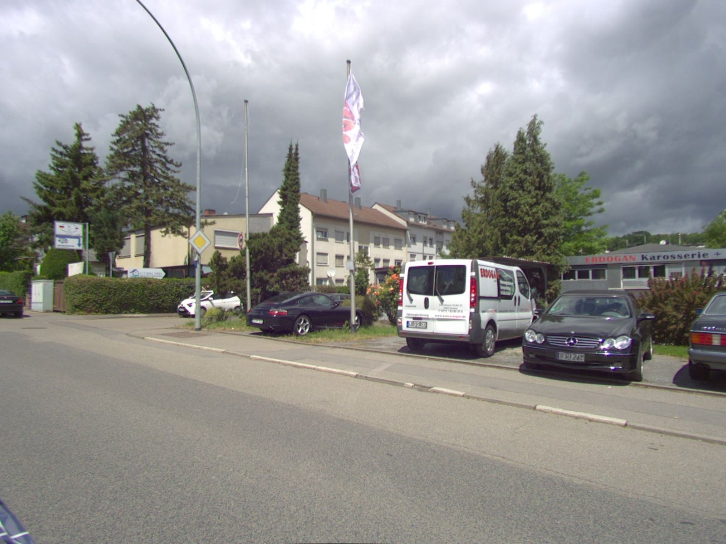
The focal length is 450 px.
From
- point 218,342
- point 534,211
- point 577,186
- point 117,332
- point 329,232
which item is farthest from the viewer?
point 329,232

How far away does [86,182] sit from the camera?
100ft

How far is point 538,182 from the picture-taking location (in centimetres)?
2920

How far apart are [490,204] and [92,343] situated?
24261mm

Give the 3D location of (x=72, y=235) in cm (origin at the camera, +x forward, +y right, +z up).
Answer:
(2231, -1474, 181)

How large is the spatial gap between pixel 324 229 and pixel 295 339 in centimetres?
3752

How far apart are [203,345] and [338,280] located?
1550 inches

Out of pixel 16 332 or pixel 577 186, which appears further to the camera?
pixel 577 186

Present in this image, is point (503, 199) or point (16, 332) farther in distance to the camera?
point (503, 199)

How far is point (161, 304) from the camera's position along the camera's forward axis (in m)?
25.0

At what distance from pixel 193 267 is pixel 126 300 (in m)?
10.1

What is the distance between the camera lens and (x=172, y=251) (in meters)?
34.1

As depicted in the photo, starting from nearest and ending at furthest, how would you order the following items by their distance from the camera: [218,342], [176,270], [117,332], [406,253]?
[218,342] → [117,332] → [176,270] → [406,253]

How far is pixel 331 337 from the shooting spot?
1223 cm

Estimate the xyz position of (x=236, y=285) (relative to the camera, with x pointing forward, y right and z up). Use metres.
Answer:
(16.25, -4.62, -0.48)

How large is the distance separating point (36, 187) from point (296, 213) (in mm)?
16646

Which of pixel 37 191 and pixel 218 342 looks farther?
pixel 37 191

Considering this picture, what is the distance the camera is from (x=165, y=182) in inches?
1081

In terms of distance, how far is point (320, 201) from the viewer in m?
54.0

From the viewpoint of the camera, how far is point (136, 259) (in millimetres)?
38150

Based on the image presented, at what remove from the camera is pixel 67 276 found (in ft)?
85.0

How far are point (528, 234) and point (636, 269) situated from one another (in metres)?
8.32

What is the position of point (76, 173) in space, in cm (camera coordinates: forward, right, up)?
(3014, -1963, 656)
